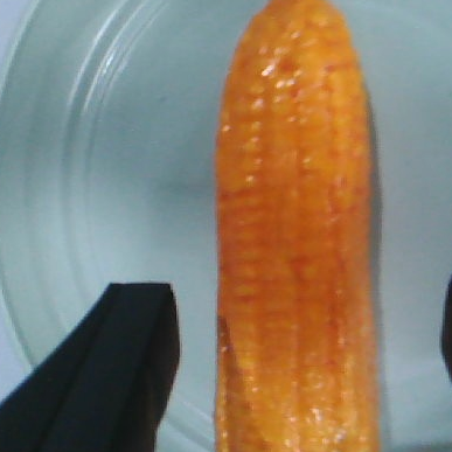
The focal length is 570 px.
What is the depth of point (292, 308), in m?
0.137
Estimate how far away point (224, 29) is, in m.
0.171
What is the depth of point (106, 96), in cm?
17.9
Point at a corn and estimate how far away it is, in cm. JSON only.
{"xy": [296, 328], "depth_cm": 13.6}
